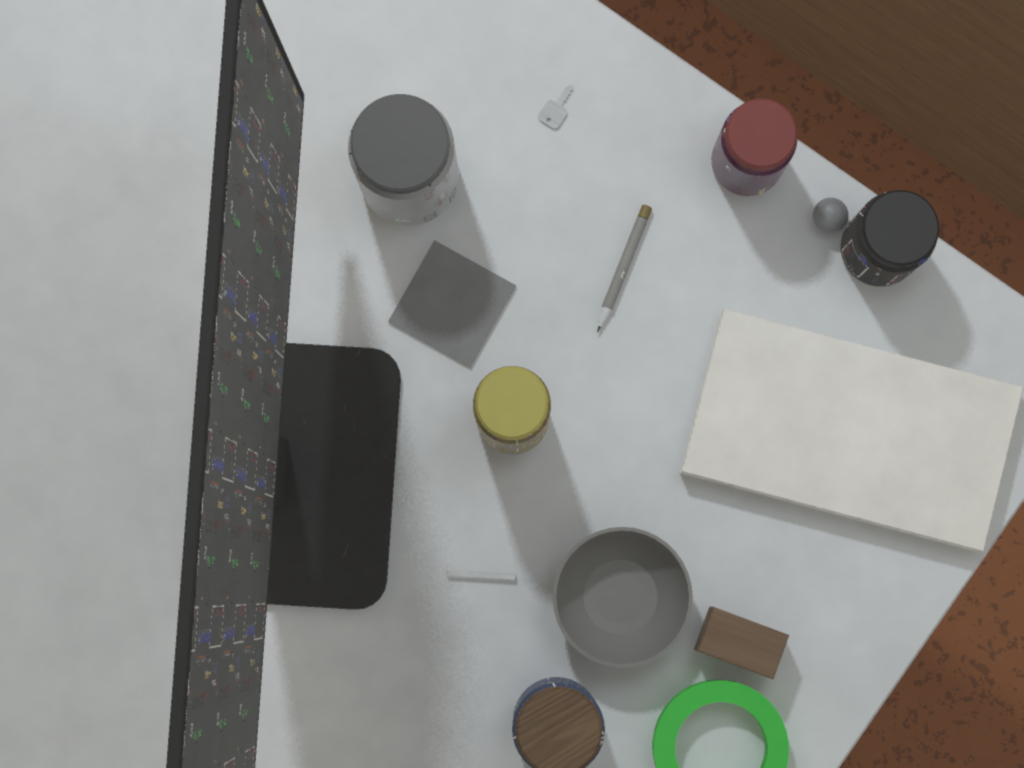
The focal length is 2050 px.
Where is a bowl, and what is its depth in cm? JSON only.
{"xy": [622, 597], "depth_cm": 170.7}
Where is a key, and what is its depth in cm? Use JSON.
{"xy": [555, 110], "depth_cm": 175.0}
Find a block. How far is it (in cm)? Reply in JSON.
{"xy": [741, 642], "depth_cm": 166.5}
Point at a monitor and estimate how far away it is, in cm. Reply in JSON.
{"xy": [244, 422], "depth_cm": 137.9}
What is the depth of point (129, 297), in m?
1.739
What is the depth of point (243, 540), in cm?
140.9
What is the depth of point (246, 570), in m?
1.433
